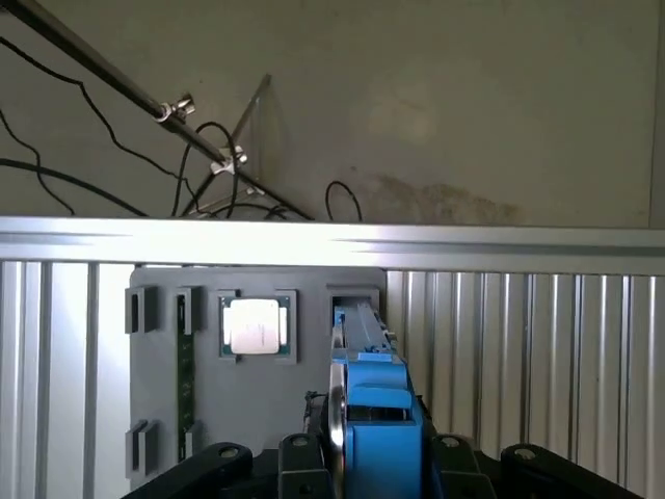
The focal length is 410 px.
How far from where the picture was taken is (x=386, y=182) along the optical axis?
3.894 ft

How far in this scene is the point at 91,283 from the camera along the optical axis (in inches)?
13.33

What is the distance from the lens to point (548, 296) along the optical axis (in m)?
0.336

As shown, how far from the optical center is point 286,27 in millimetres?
1191

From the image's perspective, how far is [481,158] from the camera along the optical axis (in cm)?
118.8

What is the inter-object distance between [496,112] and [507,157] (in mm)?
136

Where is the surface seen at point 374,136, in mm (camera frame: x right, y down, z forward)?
(125, -342, 1188)

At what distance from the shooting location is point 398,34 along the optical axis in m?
1.194

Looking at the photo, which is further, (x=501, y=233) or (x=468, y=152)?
(x=468, y=152)

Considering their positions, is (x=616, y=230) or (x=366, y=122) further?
(x=366, y=122)

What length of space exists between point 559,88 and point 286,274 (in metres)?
1.219

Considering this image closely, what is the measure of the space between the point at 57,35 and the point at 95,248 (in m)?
0.171

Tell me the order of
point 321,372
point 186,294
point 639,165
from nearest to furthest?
point 186,294 → point 321,372 → point 639,165

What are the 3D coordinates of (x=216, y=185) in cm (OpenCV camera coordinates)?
(-30.8, -18.4, 109.2)

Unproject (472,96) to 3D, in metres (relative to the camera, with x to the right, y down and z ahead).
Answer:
(0.412, -0.464, 1.191)

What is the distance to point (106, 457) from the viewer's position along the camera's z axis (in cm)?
33.7

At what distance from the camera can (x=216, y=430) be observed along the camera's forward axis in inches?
13.00

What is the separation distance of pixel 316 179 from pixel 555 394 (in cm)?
94.0

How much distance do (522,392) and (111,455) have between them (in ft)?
1.131

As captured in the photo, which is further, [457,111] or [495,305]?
[457,111]

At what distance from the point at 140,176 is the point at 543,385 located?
117.6 centimetres

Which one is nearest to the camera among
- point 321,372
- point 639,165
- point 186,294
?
point 186,294

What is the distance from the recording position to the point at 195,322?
31.8cm
